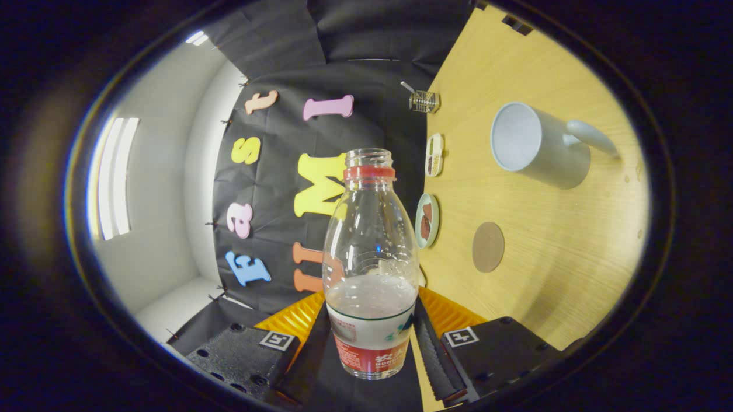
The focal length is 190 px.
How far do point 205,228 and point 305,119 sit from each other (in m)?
1.179

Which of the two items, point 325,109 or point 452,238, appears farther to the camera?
point 325,109

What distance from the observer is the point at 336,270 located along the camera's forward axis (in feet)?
0.314

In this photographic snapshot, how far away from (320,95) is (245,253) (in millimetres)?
1175

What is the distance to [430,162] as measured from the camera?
68.0cm

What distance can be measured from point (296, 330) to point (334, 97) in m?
1.096

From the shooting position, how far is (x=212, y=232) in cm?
104.4

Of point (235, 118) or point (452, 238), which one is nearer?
point (452, 238)

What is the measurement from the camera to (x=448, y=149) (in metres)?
0.557

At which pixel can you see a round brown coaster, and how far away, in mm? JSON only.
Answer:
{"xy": [487, 247], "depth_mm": 272}

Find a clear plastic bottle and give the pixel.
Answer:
(370, 240)

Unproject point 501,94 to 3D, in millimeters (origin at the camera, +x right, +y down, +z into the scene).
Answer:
(238, -232, 216)

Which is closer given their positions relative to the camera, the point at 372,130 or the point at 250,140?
the point at 372,130

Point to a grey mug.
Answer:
(539, 144)

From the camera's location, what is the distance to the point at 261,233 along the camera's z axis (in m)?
0.974

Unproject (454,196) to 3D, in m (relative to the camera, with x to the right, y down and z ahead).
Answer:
(0.236, -0.030, 0.475)

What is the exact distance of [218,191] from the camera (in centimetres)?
102.3

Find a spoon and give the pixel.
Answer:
[407,87]

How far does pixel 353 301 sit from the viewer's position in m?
0.089

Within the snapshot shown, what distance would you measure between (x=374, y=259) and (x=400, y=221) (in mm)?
27

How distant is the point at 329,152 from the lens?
886mm

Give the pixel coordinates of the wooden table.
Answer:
[562, 275]
